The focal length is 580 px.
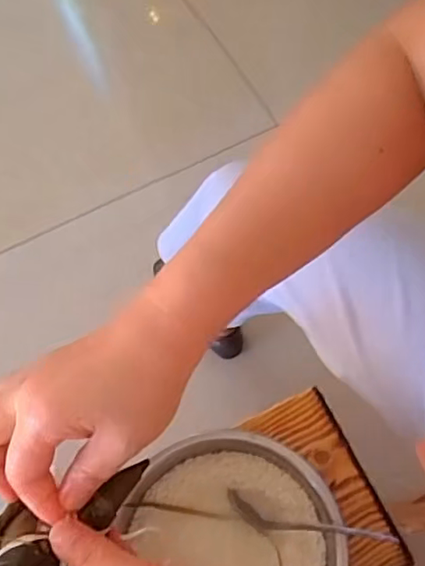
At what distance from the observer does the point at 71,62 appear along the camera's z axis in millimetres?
1846

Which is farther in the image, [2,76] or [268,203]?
[2,76]

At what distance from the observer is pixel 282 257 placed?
312mm

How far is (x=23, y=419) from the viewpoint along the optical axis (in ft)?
0.946

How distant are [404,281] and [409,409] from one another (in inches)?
5.08

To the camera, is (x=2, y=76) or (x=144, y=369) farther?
(x=2, y=76)

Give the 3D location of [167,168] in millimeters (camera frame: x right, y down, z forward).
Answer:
(-141, -367, 1933)

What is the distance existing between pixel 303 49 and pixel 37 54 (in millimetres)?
947

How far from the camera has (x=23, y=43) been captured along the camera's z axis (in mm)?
1777

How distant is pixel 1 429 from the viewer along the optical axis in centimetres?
30.4

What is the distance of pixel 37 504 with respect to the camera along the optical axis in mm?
296

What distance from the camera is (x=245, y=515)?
1.574 feet

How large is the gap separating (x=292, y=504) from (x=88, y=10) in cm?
176.2

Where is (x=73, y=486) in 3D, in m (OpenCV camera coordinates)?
(-0.072, 0.108, 0.303)

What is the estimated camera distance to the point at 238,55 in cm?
210.4

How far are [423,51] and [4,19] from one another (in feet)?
5.675

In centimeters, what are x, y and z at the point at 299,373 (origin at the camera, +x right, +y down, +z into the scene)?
(14.1, 14.7, 90.3)

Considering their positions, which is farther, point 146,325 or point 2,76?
point 2,76

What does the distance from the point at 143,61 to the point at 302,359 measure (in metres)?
1.328

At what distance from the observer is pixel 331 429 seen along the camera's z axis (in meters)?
0.570

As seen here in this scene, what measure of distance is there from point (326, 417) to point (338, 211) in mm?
311
